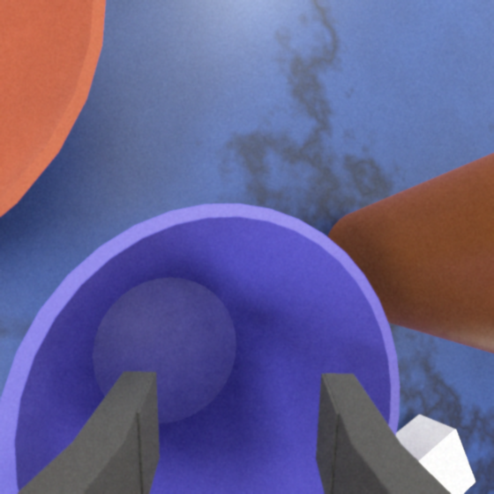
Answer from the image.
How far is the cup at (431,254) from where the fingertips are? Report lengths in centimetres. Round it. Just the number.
8
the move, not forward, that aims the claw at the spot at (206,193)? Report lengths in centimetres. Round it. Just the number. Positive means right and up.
-1, 4
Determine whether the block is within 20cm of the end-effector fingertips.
Yes
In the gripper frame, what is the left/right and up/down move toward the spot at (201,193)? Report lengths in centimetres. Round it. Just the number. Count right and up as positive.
-2, 4
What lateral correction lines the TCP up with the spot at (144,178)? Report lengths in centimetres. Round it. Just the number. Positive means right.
-4
